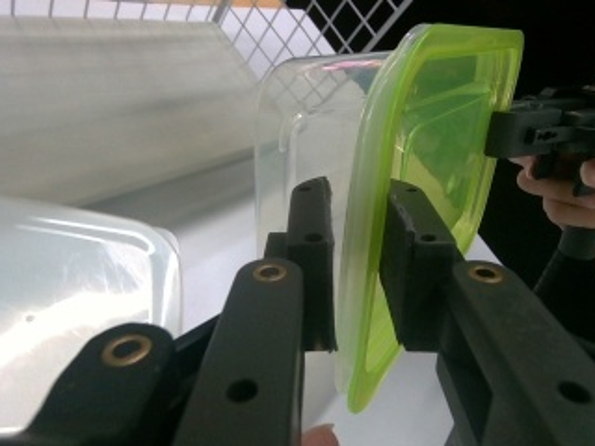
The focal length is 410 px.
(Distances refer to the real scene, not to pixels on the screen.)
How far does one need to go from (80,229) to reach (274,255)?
0.15m

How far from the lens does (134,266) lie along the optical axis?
0.21m

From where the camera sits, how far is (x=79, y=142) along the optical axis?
0.28 m

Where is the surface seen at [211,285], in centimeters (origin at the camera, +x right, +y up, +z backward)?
(-6.2, -4.5, -29.8)

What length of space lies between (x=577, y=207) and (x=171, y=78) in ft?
1.09

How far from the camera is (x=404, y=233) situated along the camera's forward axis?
0.08 metres

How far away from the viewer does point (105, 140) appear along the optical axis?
297 mm

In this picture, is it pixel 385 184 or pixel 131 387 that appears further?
pixel 385 184

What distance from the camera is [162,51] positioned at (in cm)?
37.3

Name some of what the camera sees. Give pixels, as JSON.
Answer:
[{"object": "green lid", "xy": [436, 119]}]

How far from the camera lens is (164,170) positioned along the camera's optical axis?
31.1cm

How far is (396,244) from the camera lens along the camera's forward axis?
0.292ft

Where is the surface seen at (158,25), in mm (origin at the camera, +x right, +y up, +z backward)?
(-130, 187, -390)

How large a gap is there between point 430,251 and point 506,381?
0.03 metres

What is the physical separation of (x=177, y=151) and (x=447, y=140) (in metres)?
0.21

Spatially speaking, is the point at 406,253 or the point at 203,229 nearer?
the point at 406,253

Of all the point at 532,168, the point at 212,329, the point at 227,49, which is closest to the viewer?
the point at 212,329

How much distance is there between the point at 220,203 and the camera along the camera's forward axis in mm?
341
